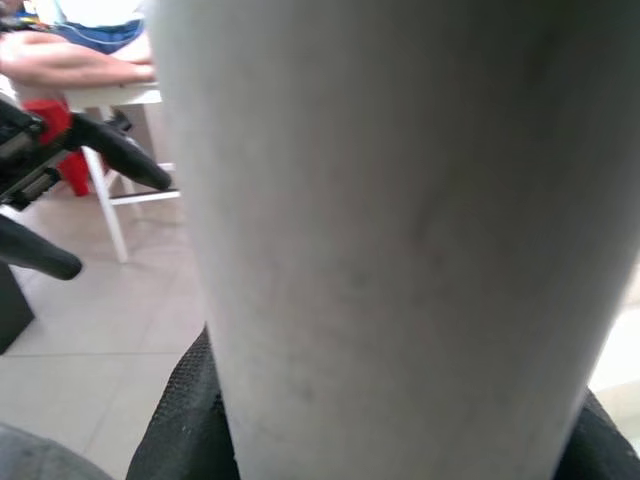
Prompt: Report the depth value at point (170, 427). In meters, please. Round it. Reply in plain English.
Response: In this image, the depth of point (170, 427) is roughly 0.06 m.

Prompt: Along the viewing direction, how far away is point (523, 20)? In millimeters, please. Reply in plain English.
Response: The distance between the lens and point (523, 20) is 37 mm.

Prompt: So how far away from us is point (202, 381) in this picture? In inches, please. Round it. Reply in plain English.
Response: Along the camera's viewing axis, point (202, 381) is 3 in out.

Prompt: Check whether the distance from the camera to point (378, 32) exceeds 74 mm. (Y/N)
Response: N.

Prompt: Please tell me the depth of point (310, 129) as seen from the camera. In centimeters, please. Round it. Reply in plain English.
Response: From the viewpoint of this photo, point (310, 129) is 4 cm away.

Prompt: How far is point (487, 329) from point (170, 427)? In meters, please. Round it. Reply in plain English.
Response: From point (487, 329) to point (170, 427) it is 0.05 m.

